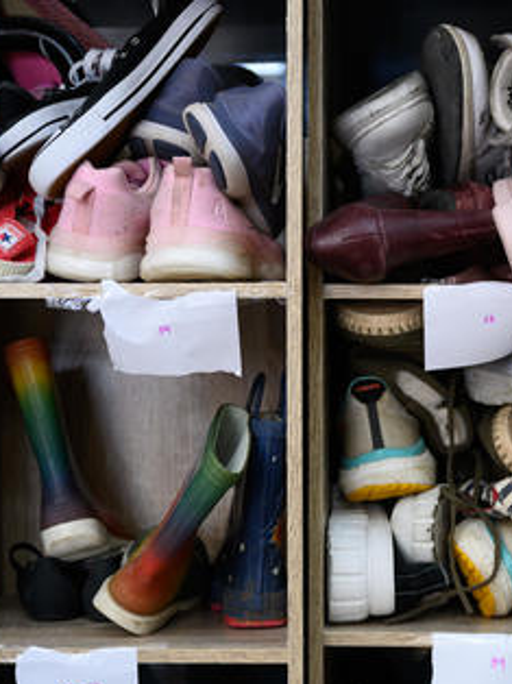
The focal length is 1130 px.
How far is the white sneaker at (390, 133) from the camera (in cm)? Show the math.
Opposite edges: (410, 72), (410, 195)
True span parallel to the image plane ~ 14.9 cm
Apparent span = 195 - 72 = 123 px
Distance from the camera = focal length * true span / apparent span = 1130 * 14.9 / 123 = 136.9 cm
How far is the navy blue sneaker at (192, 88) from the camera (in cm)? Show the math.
Opposite edges: (227, 62), (143, 156)
True span parallel to the image plane ~ 15.0 cm
Apparent span = sqrt((227 - 143)**2 + (156 - 62)**2) = 126 px
Distance from the camera = focal length * true span / apparent span = 1130 * 15.0 / 126 = 134.5 cm
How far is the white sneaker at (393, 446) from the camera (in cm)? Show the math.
Opposite edges: (378, 376), (378, 502)
True span parallel to the image plane ~ 15.5 cm
Apparent span = 502 - 376 = 126 px
Distance from the camera = focal length * true span / apparent span = 1130 * 15.5 / 126 = 139.0 cm
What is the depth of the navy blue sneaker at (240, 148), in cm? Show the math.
Opposite edges: (275, 79), (275, 236)
True span parallel to the image plane ~ 17.7 cm
Apparent span = 236 - 79 = 157 px
Distance from the camera = focal length * true span / apparent span = 1130 * 17.7 / 157 = 127.4 cm
